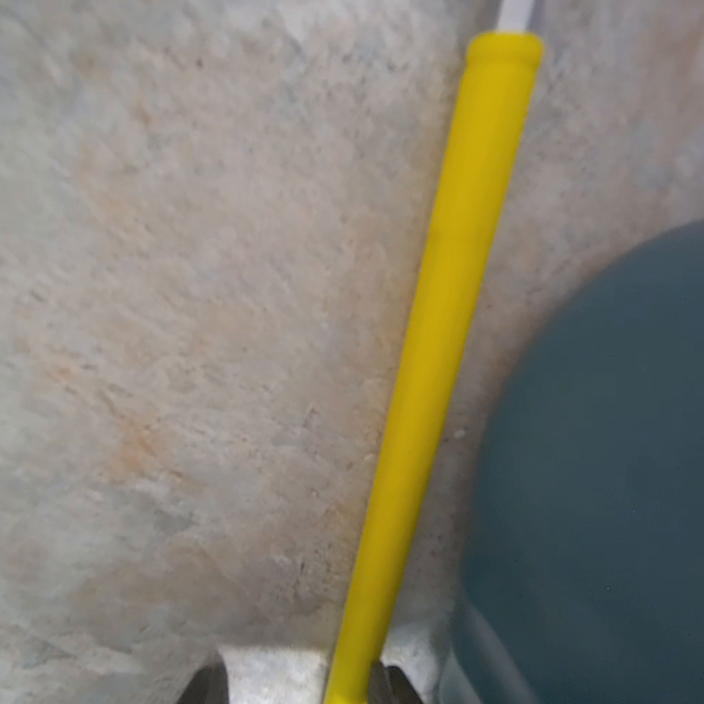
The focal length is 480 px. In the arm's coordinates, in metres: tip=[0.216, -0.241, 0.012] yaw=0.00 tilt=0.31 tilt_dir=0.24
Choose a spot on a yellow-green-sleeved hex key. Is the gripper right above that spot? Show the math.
Yellow-green-sleeved hex key: at (497, 79)
Where the gripper would land: (303, 658)
Offset right in the image ≈ 0.022 m
Offset up in the image ≈ 0.095 m
Image right, in the arm's axes = (cos(yaw), sin(yaw)) = (cos(0.00), sin(0.00)) = (1.000, 0.000)
Image up, in the arm's axes = (-sin(yaw), cos(yaw)) = (0.000, 1.000)
Move = offset right · image right + offset up · image up = 0.022 · (1.000, 0.000) + 0.095 · (0.000, 1.000) = (0.022, 0.095) m
Goal = tip + move = (0.216, -0.241) + (0.022, 0.095) = (0.238, -0.146) m
Distance to move = √(0.022² + 0.095²) = 0.098 m
Lined up (within 0.02 m)? 0.098 ≥ 0.02, so no
